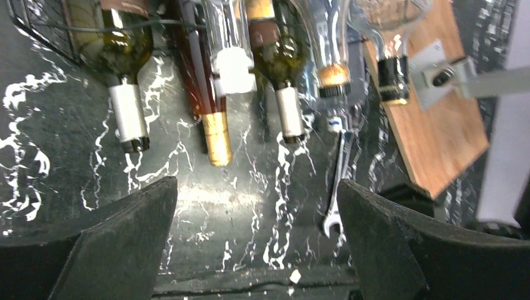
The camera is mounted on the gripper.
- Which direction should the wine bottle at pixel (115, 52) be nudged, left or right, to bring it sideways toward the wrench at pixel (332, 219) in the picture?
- Right
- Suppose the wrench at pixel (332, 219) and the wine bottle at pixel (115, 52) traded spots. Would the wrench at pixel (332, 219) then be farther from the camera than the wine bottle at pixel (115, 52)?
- No
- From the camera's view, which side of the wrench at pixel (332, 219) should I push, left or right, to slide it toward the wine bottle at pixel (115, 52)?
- Right
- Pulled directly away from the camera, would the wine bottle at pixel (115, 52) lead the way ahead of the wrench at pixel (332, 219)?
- No
